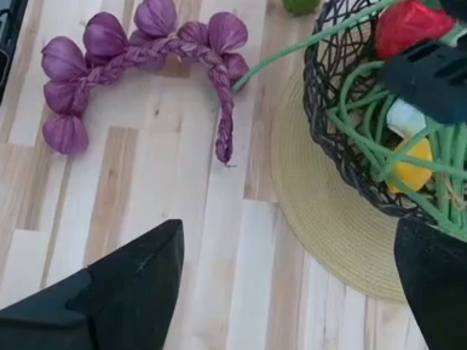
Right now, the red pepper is 15.9 inches from the gripper tips.
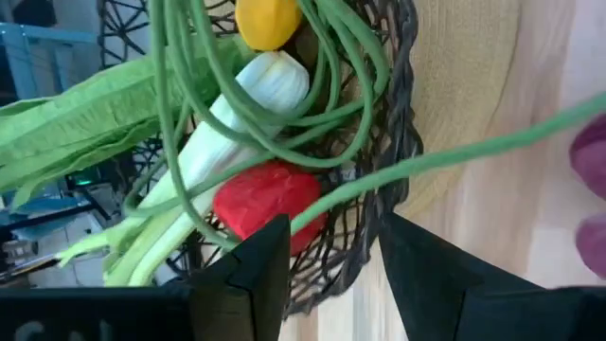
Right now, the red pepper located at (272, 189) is 4.6 inches from the gripper tips.
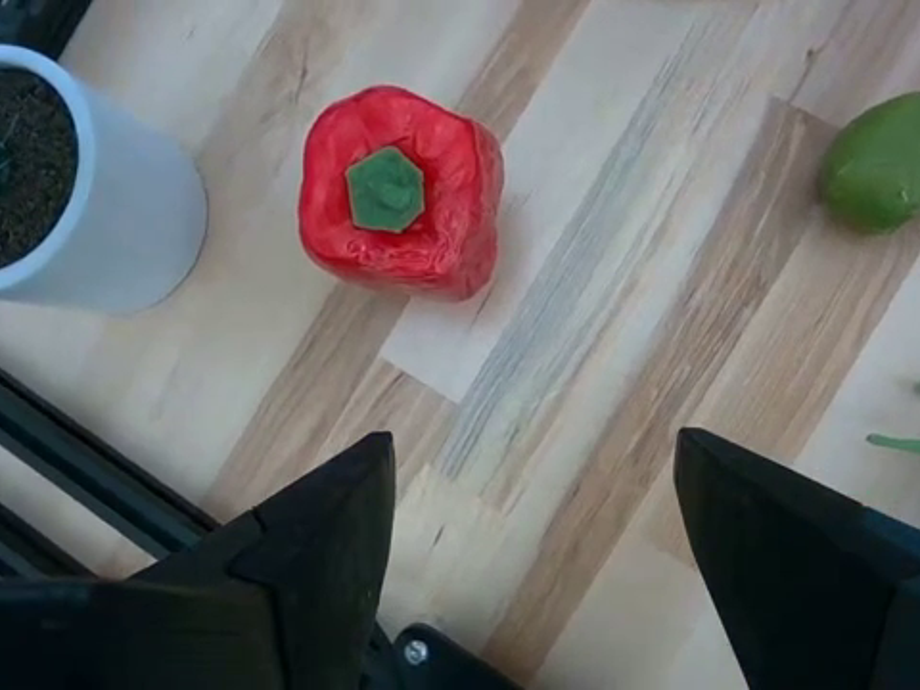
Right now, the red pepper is 5.0 inches from the gripper tips.
